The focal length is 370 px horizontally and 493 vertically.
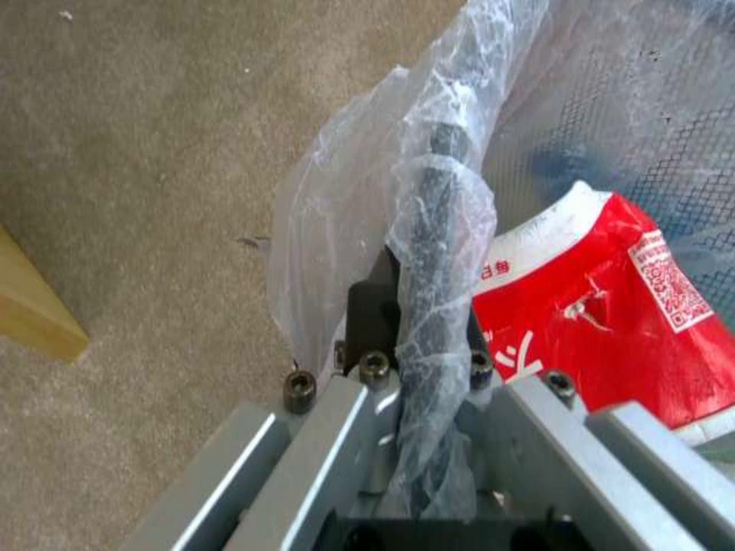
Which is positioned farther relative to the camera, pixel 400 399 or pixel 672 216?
pixel 672 216

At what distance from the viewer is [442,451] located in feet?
0.311

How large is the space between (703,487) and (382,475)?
6.3 centimetres

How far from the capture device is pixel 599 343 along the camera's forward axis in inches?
6.62

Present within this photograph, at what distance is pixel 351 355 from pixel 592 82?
0.152 m

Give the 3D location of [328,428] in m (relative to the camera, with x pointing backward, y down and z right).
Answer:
(-0.077, 0.023, -0.008)

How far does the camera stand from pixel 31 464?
1.136ft

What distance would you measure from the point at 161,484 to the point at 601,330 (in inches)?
15.01

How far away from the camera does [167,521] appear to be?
61mm

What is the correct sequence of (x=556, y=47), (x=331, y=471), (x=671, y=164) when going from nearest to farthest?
(x=331, y=471) → (x=556, y=47) → (x=671, y=164)

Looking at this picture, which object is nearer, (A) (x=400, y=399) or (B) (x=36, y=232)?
(A) (x=400, y=399)

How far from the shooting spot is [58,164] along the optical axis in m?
0.421

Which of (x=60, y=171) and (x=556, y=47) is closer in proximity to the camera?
(x=556, y=47)

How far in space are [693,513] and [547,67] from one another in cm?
14.9

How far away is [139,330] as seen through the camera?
0.391 metres

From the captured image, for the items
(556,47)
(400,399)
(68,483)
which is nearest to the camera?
(400,399)

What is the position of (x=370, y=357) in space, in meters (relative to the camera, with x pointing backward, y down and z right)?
(-0.098, 0.016, 0.001)

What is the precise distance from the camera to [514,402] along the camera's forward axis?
8.3 centimetres

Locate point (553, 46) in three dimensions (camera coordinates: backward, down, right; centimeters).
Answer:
(-16.1, -7.5, 8.0)

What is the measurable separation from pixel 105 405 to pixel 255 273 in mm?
176

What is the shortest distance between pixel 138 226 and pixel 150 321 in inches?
3.38

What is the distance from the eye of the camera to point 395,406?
9.4cm

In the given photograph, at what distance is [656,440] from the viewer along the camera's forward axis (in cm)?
7.2
